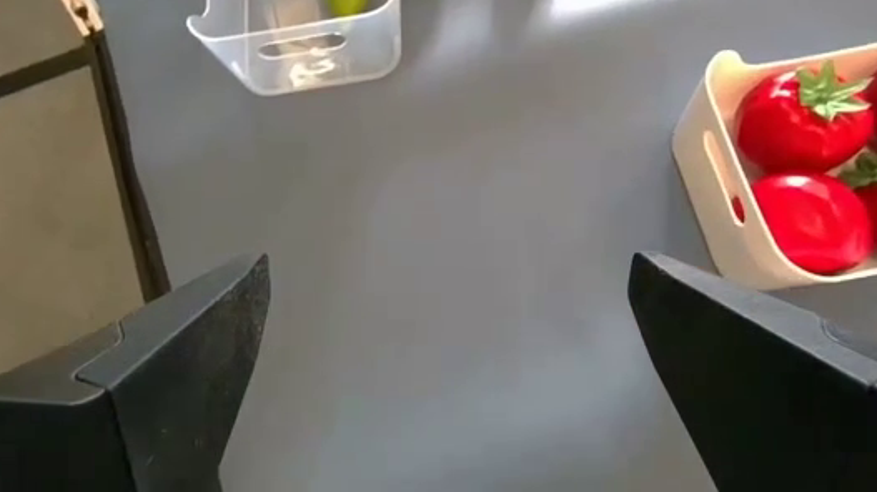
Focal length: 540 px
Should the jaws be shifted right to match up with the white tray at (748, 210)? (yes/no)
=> Yes.
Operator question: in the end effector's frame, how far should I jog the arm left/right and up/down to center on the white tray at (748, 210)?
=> Move the gripper 6.6 in right and 2.1 in down.
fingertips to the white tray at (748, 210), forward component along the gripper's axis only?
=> Close to 6.6 in.
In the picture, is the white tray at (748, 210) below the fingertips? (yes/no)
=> No.
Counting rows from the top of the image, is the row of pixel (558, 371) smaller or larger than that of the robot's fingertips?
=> The row number is larger for pixel (558, 371).
